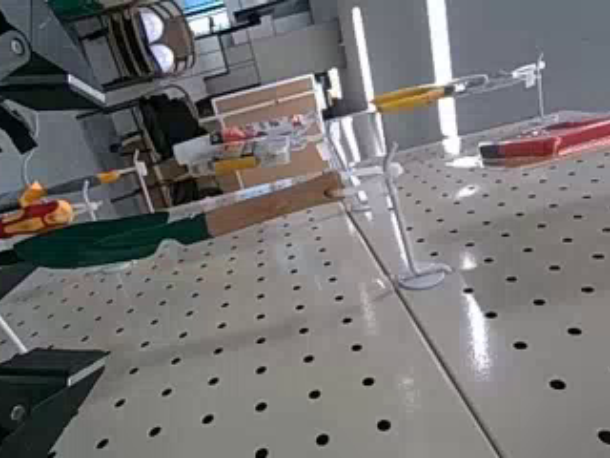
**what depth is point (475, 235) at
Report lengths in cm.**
roughly 34 centimeters

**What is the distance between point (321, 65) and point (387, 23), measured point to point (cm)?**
roughly 194 centimeters

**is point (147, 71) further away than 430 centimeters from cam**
no

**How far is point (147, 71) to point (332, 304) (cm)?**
roughly 307 centimeters

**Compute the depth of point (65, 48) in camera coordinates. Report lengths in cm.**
roughly 12 centimeters

